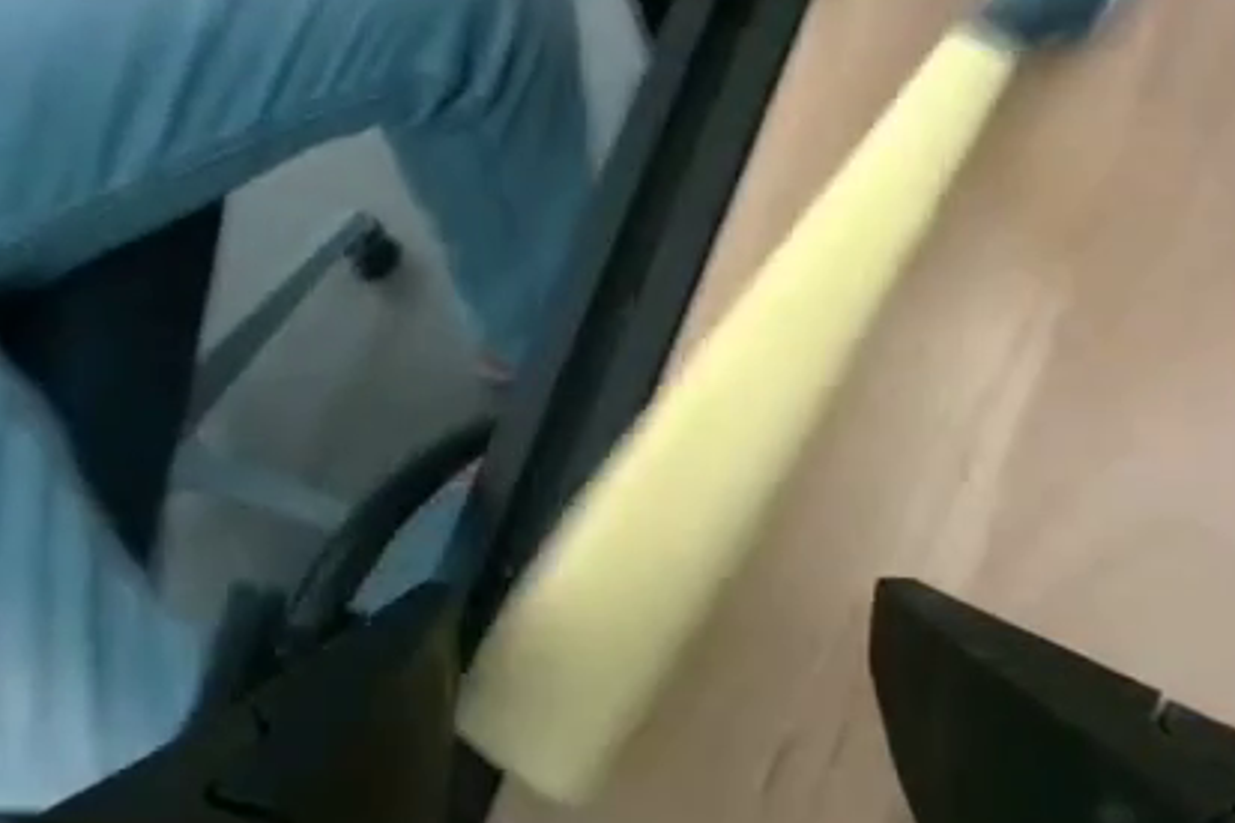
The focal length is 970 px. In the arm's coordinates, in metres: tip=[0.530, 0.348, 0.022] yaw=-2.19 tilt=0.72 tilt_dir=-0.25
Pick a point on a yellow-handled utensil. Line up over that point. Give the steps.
Yellow-handled utensil: at (758, 420)
Spot straight below the gripper: (672, 626)
Error right in the image ≈ 0.011 m
Error up in the image ≈ 0.024 m
Image right, in the arm's axes = (cos(yaw), sin(yaw)) = (cos(-2.19), sin(-2.19)) = (-0.580, -0.814)
Image up, in the arm's axes = (-sin(yaw), cos(yaw)) = (0.814, -0.580)
Move = error right × image right + error up × image up = 0.011 × (-0.580, -0.814) + 0.024 × (0.814, -0.580) = (0.013, -0.023) m
New position = tip + move = (0.530, 0.348) + (0.013, -0.023) = (0.543, 0.325) m
Length of the move = √(0.013² + (-0.023)²) = 0.026 m
Lined up before moving (within 0.02 m)? 0.026 ≥ 0.02, so no
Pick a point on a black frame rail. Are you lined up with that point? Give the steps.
Black frame rail: at (650, 237)
Spot straight below the gripper: (672, 626)
Error right in the image ≈ -0.003 m
Error up in the image ≈ 0.053 m
Image right, in the arm's axes = (cos(yaw), sin(yaw)) = (cos(-2.19), sin(-2.19)) = (-0.580, -0.814)
Image up, in the arm's axes = (-sin(yaw), cos(yaw)) = (0.814, -0.580)
Move = error right × image right + error up × image up = -0.003 × (-0.580, -0.814) + 0.053 × (0.814, -0.580) = (0.045, -0.028) m
New position = tip + move = (0.530, 0.348) + (0.045, -0.028) = (0.575, 0.320) m
Length of the move = √(0.045² + (-0.028)²) = 0.053 m
Lined up (within 0.02 m)? 0.053 ≥ 0.02, so no
